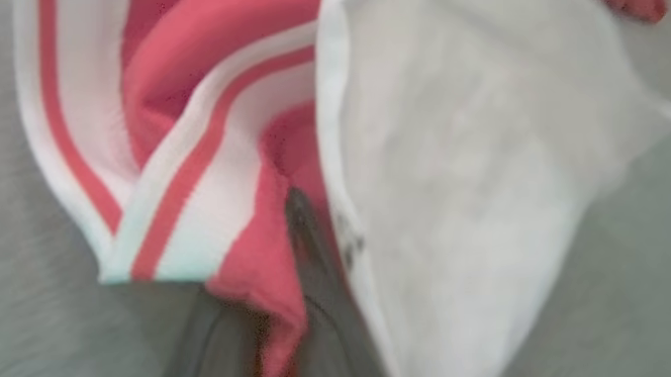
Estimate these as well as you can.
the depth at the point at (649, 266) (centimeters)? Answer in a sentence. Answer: In this image, the depth of the point at (649, 266) is roughly 20 centimeters.
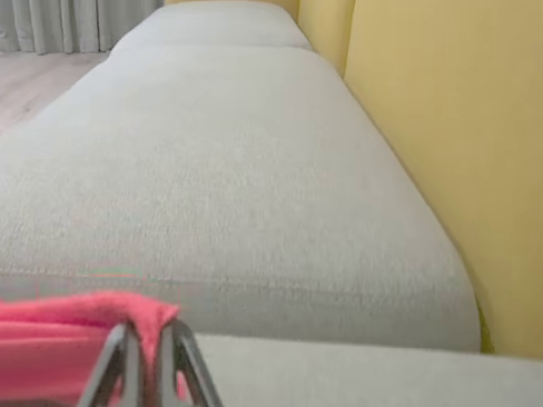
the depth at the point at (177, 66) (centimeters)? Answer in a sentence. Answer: In this image, the depth of the point at (177, 66) is roughly 109 centimeters.
